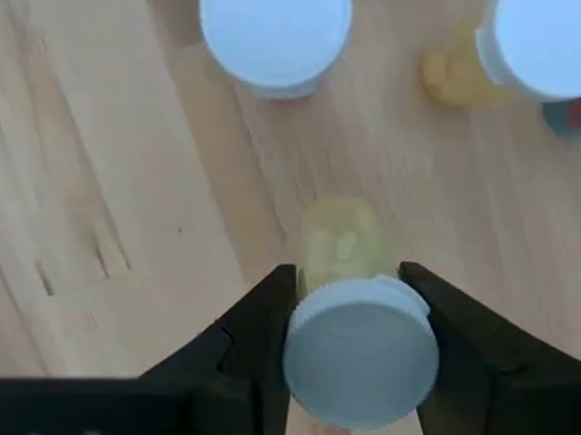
Operator: Would the white cap at <362, 344> go between two walls 5 centimeters apart?
Robot: Yes.
